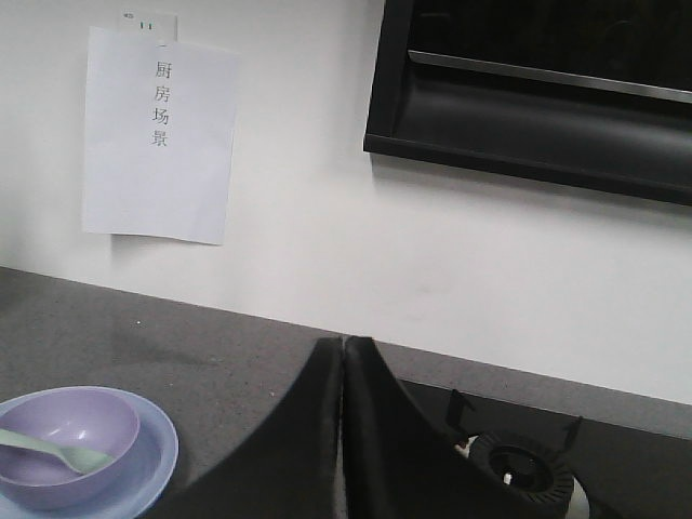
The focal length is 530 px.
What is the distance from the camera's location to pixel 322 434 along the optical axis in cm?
7.8

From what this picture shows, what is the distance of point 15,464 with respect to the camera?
49.7cm

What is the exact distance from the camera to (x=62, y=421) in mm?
564

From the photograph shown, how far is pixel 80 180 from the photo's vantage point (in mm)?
843

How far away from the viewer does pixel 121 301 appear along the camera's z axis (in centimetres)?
86.3

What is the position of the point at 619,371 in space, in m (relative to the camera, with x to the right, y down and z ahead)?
(0.407, 0.201, 0.822)

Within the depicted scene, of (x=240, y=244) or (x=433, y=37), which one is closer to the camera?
(x=433, y=37)

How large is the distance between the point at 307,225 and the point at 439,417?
338 mm

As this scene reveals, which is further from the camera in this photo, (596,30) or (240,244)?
(240,244)

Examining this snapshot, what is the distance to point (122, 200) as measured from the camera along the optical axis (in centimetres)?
81.0

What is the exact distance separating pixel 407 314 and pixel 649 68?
0.460 metres

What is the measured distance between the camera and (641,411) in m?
0.780

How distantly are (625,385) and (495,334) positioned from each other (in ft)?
0.691

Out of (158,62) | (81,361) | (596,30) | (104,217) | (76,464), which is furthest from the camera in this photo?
(104,217)

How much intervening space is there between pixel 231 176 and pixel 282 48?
0.662ft

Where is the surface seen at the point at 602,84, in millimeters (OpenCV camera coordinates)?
(306, -188, 658)

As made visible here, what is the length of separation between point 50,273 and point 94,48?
1.280 feet

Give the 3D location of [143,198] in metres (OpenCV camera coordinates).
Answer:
(-0.315, -0.062, 0.814)

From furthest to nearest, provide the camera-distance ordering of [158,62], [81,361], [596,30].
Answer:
[158,62] → [81,361] → [596,30]

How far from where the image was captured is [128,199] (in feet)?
2.660

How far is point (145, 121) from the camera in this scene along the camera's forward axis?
773mm

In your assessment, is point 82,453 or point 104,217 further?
point 104,217

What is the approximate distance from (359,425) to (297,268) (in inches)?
30.06
